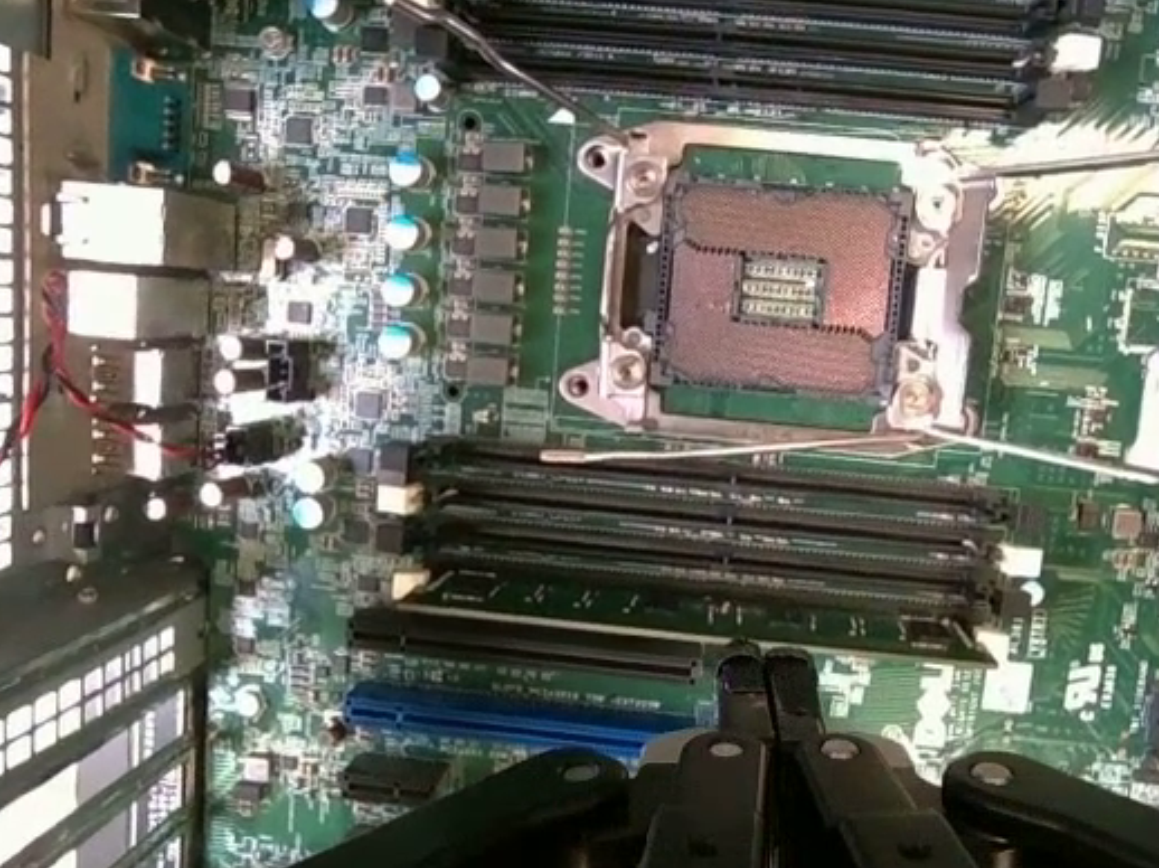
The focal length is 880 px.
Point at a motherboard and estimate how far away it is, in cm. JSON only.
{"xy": [1079, 291], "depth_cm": 21.2}
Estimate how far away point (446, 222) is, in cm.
21.8
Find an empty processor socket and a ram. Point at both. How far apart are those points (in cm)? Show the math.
Empty processor socket: at (770, 291), depth ≈ 21.5 cm
Ram: at (694, 600), depth ≈ 21.5 cm
Gap across the image ≈ 7.7 cm
Depth gap = 21.5 - 21.5 = 0.0 cm
Total distance = √(gap across the image² + depth gap²) = √(7.7² + 0.0²) = 7.7 cm
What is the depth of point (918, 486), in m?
0.22
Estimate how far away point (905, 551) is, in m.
0.22
